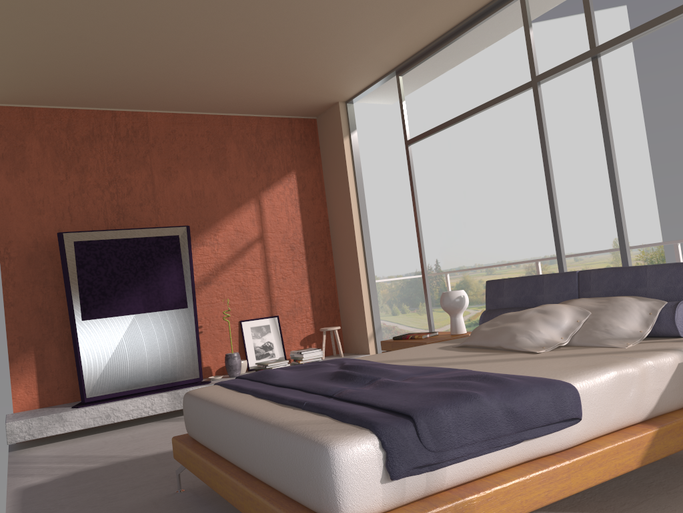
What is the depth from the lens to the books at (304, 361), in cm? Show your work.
Opposite edges: (291, 362), (321, 360)
Physical span parallel to the image plane ≈ 33.0 cm
Span in pixels = √((321 - 291)² + (362 - 360)²) = 30 px
Focal length ≈ 590 px
Distance from the camera = focal length × physical span / span in pixels = 590 × 33.0 / 30 = 649.0 cm
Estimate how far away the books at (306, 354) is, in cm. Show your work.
Opposite edges: (290, 355), (322, 354)
Physical span parallel to the image plane ≈ 35.2 cm
Span in pixels = √((322 - 290)² + (355 - 354)²) = 32 px
Distance from the camera = focal length × physical span / span in pixels = 590 × 35.2 / 32 = 649.0 cm
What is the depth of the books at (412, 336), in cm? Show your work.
Opposite edges: (392, 337), (438, 334)
Physical span parallel to the image plane ≈ 37.0 cm
Span in pixels = √((438 - 392)² + (337 - 334)²) = 46 px
Distance from the camera = focal length × physical span / span in pixels = 590 × 37.0 / 46 = 474.6 cm
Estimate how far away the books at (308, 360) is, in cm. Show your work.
Opposite edges: (291, 362), (322, 359)
Physical span parallel to the image plane ≈ 33.3 cm
Span in pixels = √((322 - 291)² + (362 - 359)²) = 31 px
Distance from the camera = focal length × physical span / span in pixels = 590 × 33.3 / 31 = 633.8 cm
